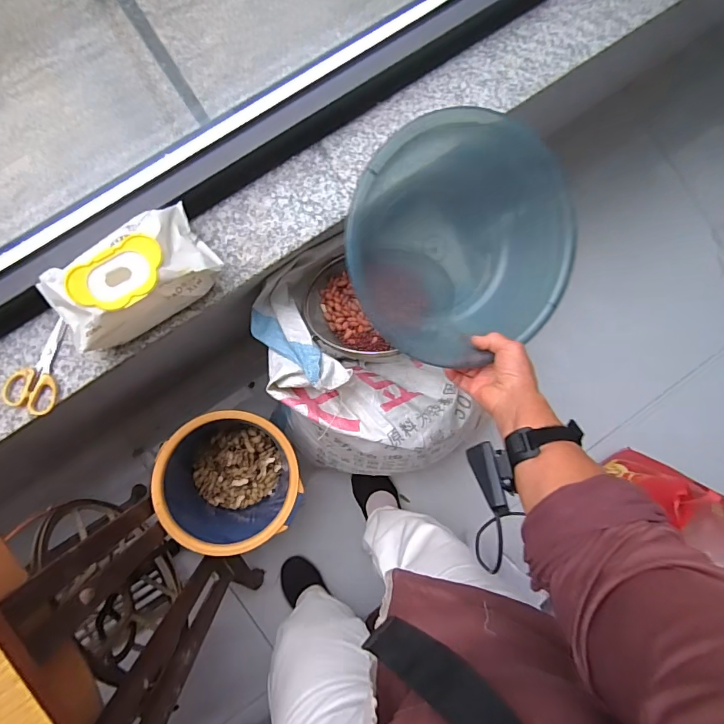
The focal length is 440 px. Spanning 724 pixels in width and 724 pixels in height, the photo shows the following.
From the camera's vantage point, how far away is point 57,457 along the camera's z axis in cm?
113.9

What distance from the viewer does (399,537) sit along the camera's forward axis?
2.637 feet

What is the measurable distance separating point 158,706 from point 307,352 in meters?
0.475

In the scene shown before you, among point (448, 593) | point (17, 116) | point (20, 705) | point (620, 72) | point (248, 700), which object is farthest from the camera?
point (620, 72)

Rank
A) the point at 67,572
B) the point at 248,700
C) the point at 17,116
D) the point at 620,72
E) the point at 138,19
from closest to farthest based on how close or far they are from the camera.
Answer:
the point at 67,572 → the point at 138,19 → the point at 248,700 → the point at 17,116 → the point at 620,72

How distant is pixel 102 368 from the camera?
1.927 feet

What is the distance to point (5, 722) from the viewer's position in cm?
33.2

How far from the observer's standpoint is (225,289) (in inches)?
23.83

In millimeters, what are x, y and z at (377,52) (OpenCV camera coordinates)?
(20, -418, 598)

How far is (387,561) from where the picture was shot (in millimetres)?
808

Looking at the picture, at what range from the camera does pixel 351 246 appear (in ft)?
1.560

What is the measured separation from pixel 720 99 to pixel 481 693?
1827mm

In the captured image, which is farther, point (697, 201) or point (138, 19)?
point (697, 201)

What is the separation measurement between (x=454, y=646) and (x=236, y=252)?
1.724ft

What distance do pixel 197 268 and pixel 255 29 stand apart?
1165mm

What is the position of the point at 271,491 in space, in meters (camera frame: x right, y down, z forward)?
(-0.212, 0.303, 1.033)

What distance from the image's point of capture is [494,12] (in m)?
0.639

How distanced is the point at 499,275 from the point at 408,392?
22.7 centimetres

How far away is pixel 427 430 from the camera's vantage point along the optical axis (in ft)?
2.209

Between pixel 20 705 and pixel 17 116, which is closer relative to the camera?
pixel 20 705

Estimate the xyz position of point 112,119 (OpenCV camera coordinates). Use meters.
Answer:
(-0.686, -0.667, 1.215)

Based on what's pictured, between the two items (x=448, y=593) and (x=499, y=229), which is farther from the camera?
(x=499, y=229)

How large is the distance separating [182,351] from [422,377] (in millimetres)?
623
